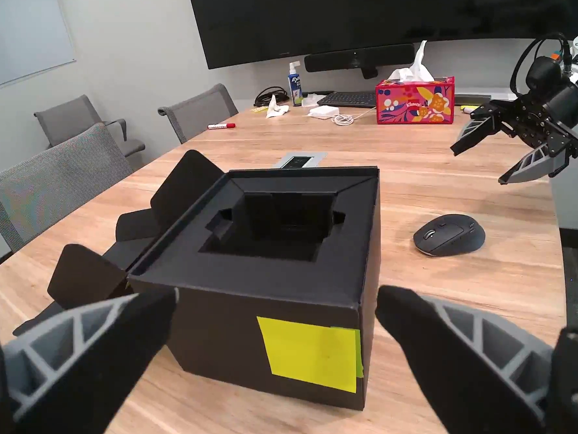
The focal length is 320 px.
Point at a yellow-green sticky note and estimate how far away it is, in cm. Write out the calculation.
Position in the image: (312, 358)
Endpoints: (265, 349), (361, 362)
Size in pixels = sqrt((361 - 265)^2 + (362 - 349)^2) = 97 px
Real size: about 8.0 cm
Depth = focal length * real size / size in pixels = 320 * 8.0 / 97 = 26.4 cm
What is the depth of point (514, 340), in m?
0.066
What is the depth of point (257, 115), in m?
1.378
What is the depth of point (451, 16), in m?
1.025
